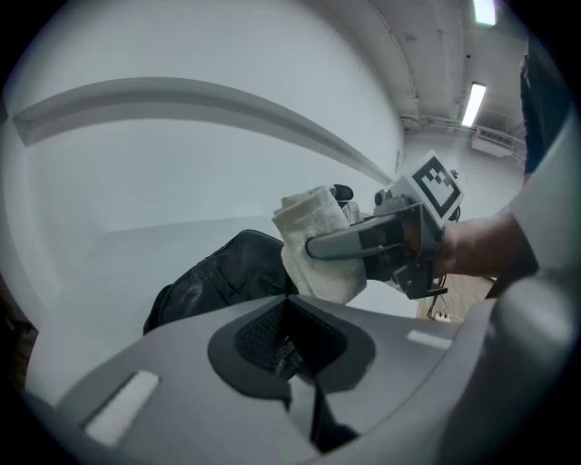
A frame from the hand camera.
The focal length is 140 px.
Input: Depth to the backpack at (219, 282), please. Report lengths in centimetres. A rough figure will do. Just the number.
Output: 24
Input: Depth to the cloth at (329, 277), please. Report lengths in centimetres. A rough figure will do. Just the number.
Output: 16
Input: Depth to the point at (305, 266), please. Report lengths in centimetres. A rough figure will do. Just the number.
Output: 16
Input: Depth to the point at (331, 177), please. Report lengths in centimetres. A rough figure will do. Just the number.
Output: 135
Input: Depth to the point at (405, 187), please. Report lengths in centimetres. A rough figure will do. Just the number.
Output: 12
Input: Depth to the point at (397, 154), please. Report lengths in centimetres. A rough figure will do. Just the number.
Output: 229
